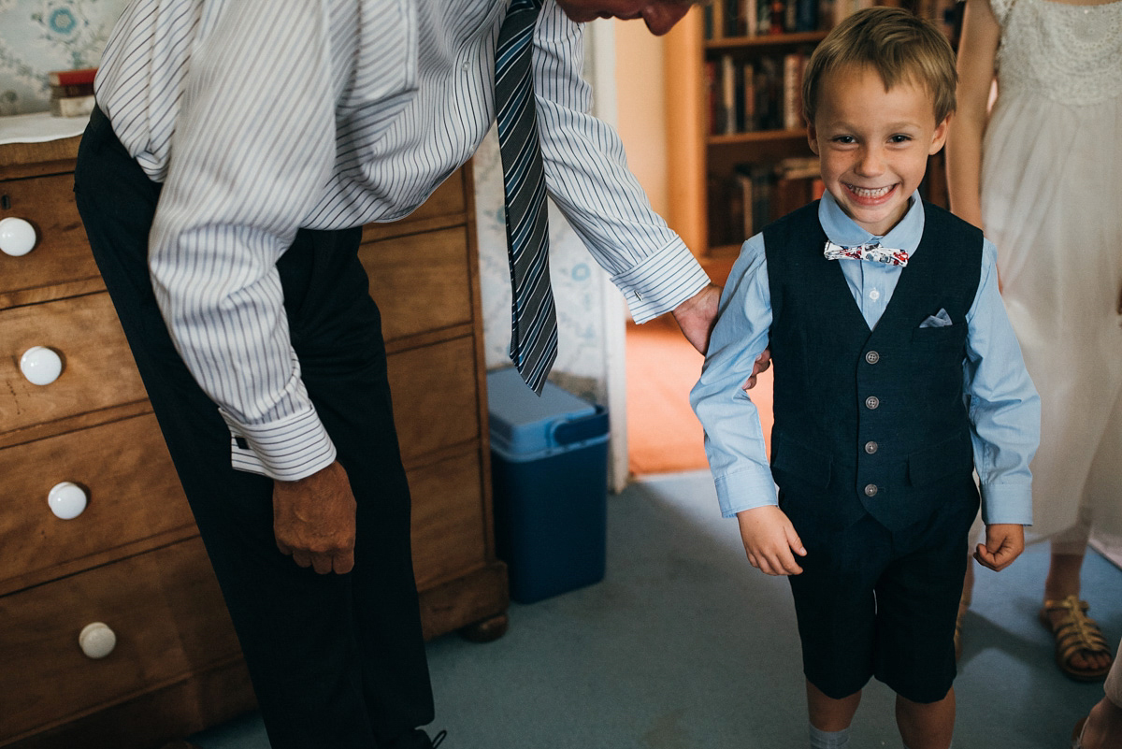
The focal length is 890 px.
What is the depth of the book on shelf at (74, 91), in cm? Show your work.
Opposite edges: (51, 92), (93, 89)
Real span ≈ 7.0 cm
Apparent span = √((93 − 51)² + (92 − 89)²) = 42 px
Depth = focal length × real span ÷ apparent span = 890 × 7.0 ÷ 42 = 148.3 cm
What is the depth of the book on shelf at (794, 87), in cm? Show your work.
Opposite edges: (795, 53), (791, 130)
Real span ≈ 31.1 cm
Apparent span = √((795 − 791)² + (130 − 53)²) = 77 px
Depth = focal length × real span ÷ apparent span = 890 × 31.1 ÷ 77 = 359.5 cm
